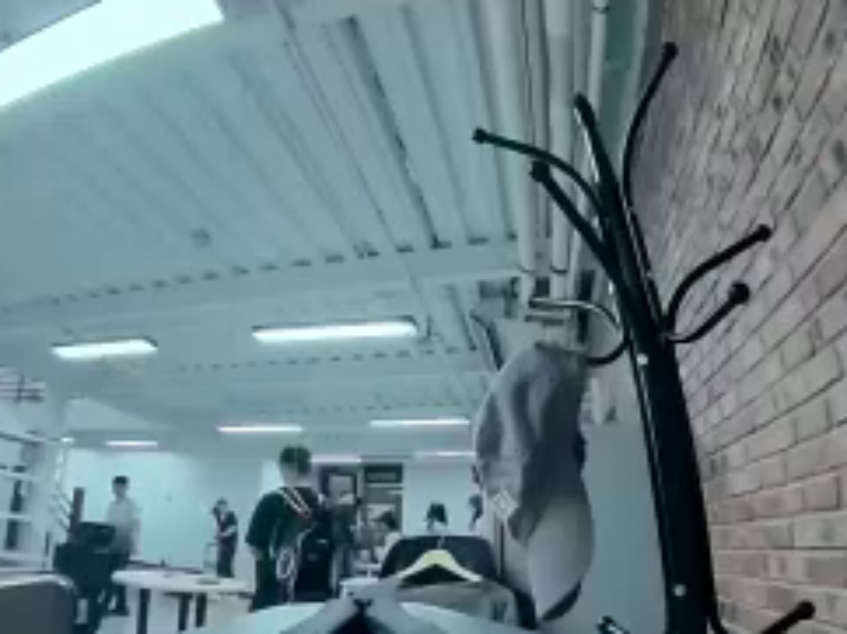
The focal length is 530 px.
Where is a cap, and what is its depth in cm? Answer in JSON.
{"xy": [526, 425], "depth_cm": 52.6}
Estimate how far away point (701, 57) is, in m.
1.040
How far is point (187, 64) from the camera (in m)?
2.080
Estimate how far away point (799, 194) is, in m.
0.709
